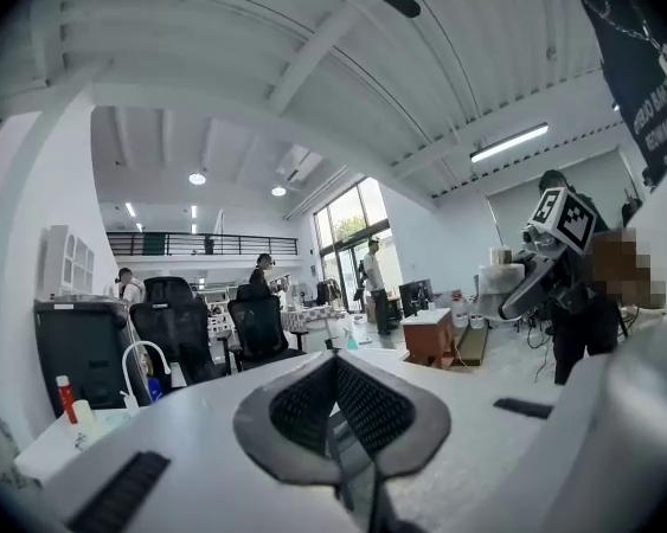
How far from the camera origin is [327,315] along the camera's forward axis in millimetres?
2646

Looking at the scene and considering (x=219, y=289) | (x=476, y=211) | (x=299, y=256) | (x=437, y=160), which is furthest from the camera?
(x=299, y=256)

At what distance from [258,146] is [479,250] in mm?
6804

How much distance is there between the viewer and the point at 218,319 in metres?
5.011

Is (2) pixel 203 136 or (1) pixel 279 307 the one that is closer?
(1) pixel 279 307

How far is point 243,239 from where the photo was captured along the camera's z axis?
670.7 cm

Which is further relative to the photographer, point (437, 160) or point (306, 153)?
point (306, 153)

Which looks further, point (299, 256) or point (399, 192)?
point (299, 256)

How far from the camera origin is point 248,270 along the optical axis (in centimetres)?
674.5

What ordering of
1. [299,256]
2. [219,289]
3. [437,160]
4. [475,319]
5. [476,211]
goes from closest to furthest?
[437,160] < [475,319] < [476,211] < [219,289] < [299,256]

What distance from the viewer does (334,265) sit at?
22.536ft

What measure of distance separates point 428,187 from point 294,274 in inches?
236.22

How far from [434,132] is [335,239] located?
17.350 ft

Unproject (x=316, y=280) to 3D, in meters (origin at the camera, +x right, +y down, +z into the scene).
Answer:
(-0.670, 0.554, 7.188)

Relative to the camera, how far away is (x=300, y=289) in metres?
6.835

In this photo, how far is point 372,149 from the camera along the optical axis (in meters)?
2.110

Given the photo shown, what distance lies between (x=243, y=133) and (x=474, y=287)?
24.403 feet

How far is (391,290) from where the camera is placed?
5.297m

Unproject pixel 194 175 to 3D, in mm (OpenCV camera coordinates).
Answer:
(-4276, -2797, 4329)

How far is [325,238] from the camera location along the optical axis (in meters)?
7.333

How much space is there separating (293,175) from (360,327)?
196.73 inches

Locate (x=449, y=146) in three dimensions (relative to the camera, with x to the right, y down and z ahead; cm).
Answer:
(154.0, -158.6, 185.3)

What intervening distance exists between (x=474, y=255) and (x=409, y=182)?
223.7 cm
